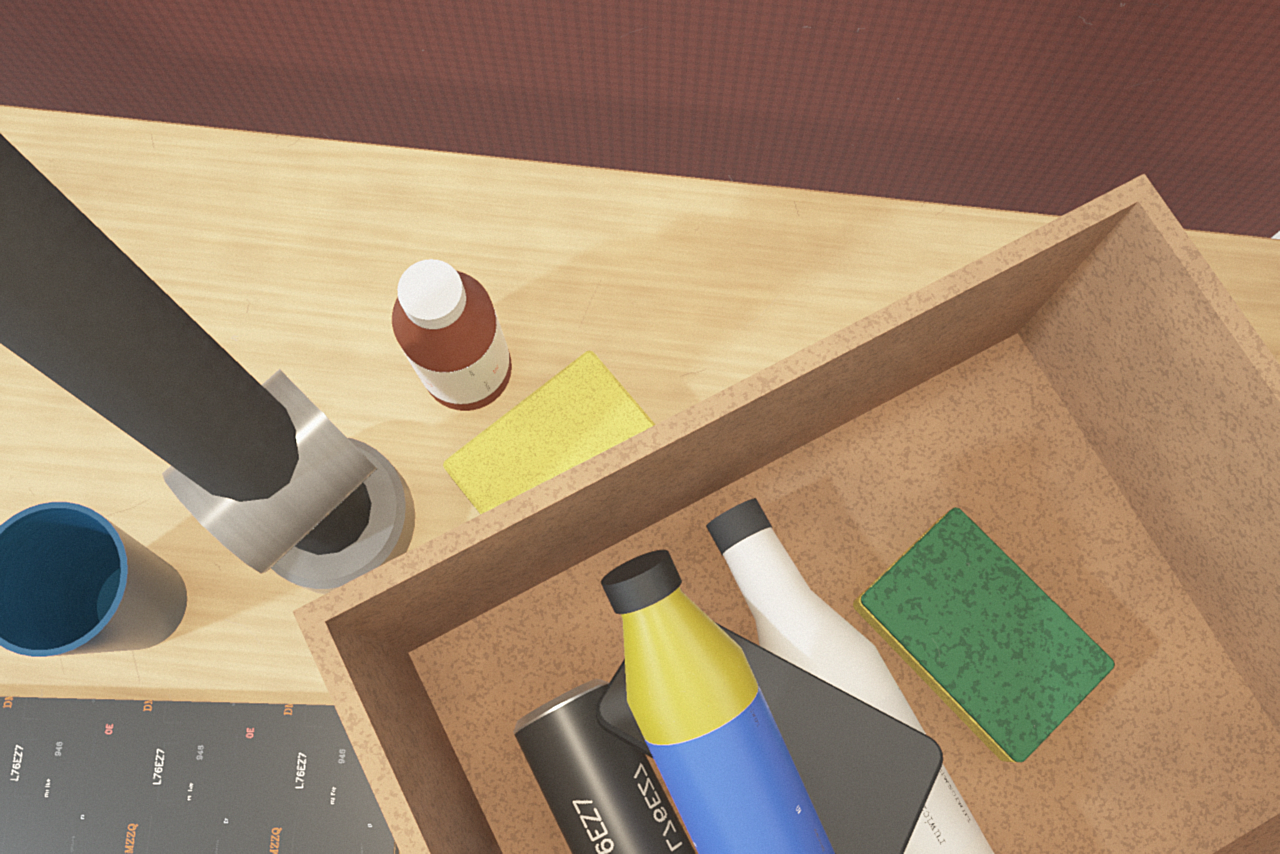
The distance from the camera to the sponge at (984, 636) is 58.7 cm.
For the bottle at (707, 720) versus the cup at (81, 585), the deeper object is the cup.
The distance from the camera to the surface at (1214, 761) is 59.8 cm.
